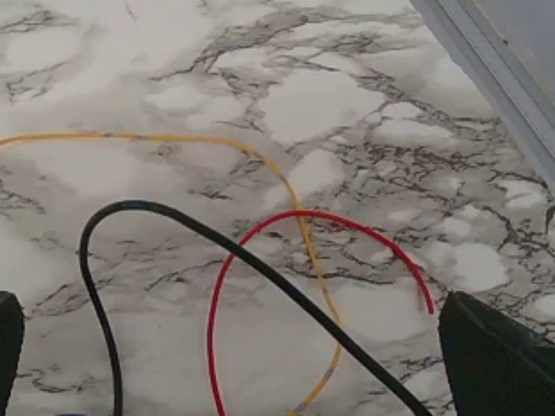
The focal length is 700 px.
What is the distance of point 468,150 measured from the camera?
0.987 feet

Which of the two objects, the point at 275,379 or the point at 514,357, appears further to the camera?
the point at 275,379

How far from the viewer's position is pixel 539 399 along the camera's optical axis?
10.5 cm

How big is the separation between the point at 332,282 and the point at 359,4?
0.545ft

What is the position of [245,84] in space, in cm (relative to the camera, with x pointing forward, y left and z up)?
(31.1, 1.4, 5.4)

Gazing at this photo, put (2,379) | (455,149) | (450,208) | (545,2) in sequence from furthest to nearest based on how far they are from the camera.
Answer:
(545,2) > (455,149) > (450,208) > (2,379)

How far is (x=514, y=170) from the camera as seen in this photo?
297mm

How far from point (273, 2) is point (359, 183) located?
0.385 feet

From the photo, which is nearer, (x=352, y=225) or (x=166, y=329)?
(x=166, y=329)

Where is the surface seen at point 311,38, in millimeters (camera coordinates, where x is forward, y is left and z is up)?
(335, -16, 80)

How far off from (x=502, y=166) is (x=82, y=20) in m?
0.20

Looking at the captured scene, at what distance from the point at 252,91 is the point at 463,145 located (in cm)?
9.3

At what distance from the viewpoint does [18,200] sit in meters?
0.26

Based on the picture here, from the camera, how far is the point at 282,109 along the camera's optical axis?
304mm

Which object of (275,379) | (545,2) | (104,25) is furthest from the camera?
(545,2)

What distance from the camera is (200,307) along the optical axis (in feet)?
0.79

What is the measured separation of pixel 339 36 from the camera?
33.8 cm

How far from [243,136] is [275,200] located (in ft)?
0.12

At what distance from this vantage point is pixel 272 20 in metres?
0.34

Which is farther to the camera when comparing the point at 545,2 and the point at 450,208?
the point at 545,2

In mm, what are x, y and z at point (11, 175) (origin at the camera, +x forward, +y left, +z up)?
(265, 103, 12)

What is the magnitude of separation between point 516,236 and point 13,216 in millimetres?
191

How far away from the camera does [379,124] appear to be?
12.01 inches
